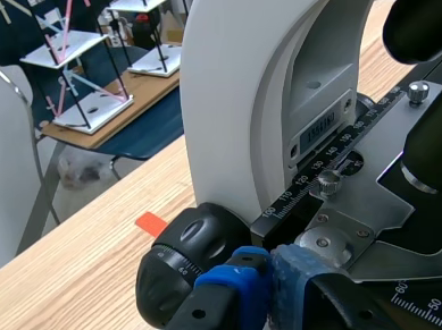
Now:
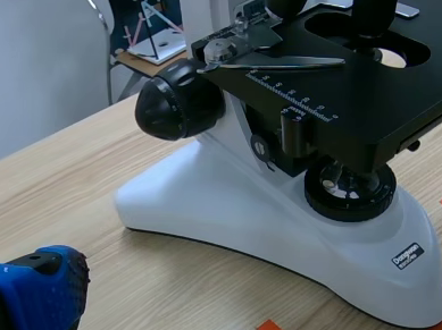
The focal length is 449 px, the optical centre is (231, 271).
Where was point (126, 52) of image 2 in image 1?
[52, 124]
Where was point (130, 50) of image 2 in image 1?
[56, 121]
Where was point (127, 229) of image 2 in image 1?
out of view
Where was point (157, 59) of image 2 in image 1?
[89, 128]
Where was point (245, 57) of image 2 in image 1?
[371, 256]
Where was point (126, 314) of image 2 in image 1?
out of view
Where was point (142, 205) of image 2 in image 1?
out of view
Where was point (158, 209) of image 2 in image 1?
out of view
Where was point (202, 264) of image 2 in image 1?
out of view
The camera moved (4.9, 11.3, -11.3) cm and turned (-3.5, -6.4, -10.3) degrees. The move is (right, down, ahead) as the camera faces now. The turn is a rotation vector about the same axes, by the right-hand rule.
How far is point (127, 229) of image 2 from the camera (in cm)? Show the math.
In image 1: out of view, so can't triangulate
Depth by eye ≈ 43.7 cm
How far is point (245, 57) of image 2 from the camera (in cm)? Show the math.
In image 1: (371, 256)
Lens distortion: small
Corrected for the turn = (371, 256) rotated by (3.5, 6.4, 10.3) degrees = (431, 258)
Disparity in y = 258 − 57 = 201 px
Pixels from centre = 258 − 271 = -13 px
Depth = (focal length × move down − pixels from centre × move ahead) ÷ disparity = (449 × 11.3 − (-13) × (-11.3)) ÷ 201 = (5073.7 − 146.9) ÷ 201 = 4926.8 ÷ 201 = 24.5 cm
